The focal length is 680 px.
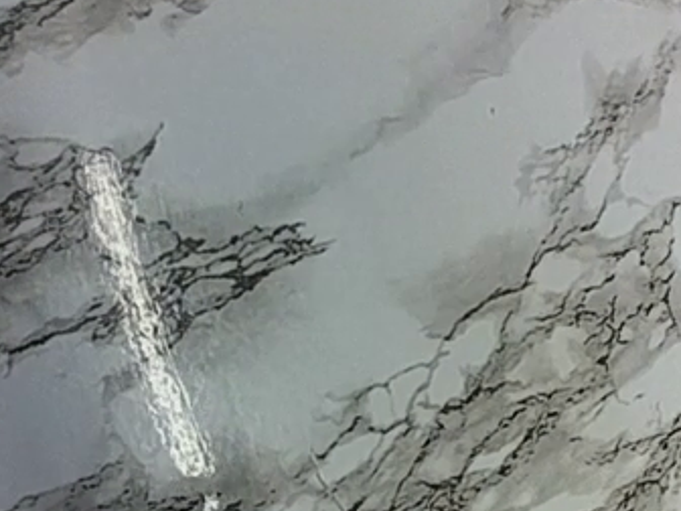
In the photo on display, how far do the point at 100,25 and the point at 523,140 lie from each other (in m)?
0.14

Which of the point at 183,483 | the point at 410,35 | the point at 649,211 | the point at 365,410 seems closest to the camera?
the point at 183,483

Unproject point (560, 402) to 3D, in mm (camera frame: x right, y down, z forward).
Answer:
(72, 48, 214)

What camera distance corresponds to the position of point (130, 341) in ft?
0.57

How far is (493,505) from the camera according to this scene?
0.20m

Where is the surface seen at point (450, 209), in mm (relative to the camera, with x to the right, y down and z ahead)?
(35, -14, 213)

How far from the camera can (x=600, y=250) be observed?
23.2 centimetres

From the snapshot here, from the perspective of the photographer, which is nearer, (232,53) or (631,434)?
(232,53)

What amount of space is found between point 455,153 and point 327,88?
46 mm

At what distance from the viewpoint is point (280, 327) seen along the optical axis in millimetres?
188

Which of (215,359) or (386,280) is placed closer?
(215,359)

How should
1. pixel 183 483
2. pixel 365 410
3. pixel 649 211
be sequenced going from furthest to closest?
pixel 649 211 > pixel 365 410 > pixel 183 483

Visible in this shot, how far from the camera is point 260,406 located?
18.2cm

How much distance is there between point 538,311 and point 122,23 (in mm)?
159

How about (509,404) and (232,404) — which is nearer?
(232,404)

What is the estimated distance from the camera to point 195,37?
195 mm

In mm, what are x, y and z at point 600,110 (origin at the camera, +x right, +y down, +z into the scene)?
(98, -57, 244)

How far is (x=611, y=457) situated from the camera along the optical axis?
0.713 ft

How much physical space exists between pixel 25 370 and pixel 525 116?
179 mm

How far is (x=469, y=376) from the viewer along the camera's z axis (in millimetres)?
205

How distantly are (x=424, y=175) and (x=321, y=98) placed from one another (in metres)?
0.04

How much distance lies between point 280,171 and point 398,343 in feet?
0.20

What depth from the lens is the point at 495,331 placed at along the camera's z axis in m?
0.21
